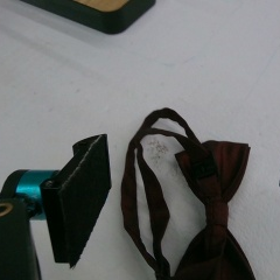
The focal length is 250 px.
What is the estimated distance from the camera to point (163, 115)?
0.223 metres

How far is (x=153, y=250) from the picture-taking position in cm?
17.3

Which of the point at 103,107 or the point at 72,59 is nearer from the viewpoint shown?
the point at 103,107

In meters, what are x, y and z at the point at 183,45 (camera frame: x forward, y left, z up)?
(0.285, -0.050, 0.108)

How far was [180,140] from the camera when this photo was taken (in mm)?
182

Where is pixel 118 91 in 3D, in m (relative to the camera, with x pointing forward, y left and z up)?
(0.259, 0.021, 0.049)

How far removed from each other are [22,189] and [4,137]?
19.0cm

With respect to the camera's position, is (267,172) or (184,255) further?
(267,172)

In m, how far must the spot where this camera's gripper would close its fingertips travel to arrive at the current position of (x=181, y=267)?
0.088

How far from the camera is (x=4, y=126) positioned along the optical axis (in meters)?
0.253

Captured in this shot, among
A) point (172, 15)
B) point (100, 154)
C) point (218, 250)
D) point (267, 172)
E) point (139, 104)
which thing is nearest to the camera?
point (100, 154)

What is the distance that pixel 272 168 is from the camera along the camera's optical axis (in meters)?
0.193

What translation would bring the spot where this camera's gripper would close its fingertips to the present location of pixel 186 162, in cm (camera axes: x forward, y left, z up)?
(8.5, -1.4, -1.1)

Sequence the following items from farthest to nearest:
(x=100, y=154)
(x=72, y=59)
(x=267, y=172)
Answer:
(x=72, y=59) > (x=267, y=172) > (x=100, y=154)

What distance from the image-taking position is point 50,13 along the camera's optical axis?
351mm

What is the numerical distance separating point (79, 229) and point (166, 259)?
0.111 metres

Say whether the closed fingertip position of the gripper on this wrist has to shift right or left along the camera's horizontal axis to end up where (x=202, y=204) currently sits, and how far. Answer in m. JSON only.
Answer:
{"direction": "right", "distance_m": 0.025}

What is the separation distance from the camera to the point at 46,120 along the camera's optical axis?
0.821ft

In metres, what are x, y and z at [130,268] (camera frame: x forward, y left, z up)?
(0.171, 0.006, -0.086)

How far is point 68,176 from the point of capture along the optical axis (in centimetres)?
7.5

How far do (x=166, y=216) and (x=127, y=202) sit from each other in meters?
0.030

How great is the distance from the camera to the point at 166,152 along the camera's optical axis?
0.214 metres

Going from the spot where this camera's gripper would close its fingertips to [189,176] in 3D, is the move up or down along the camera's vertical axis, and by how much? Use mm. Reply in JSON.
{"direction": "down", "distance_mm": 21}

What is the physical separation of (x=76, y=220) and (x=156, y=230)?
4.51 inches

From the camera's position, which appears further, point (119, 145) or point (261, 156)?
point (119, 145)

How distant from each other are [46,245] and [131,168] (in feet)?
0.266

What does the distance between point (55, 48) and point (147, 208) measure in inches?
8.76
